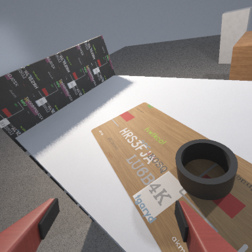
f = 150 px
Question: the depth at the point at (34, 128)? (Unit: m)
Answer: 0.639

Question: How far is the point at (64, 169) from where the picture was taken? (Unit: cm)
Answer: 40.4

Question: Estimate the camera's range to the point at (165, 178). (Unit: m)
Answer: 0.303

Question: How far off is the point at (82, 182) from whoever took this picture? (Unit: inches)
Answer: 14.0

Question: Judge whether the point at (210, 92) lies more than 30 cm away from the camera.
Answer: yes

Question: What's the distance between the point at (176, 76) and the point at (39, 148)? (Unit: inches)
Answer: 98.4

